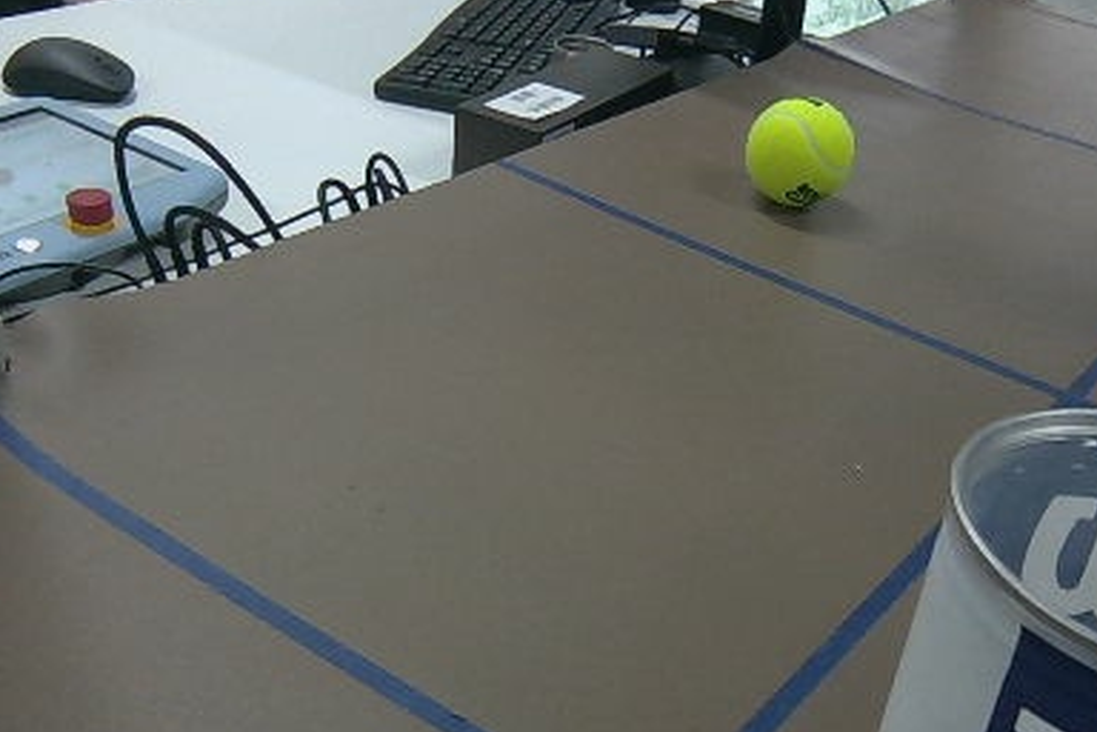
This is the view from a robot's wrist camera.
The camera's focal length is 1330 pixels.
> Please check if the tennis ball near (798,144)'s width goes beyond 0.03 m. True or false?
True
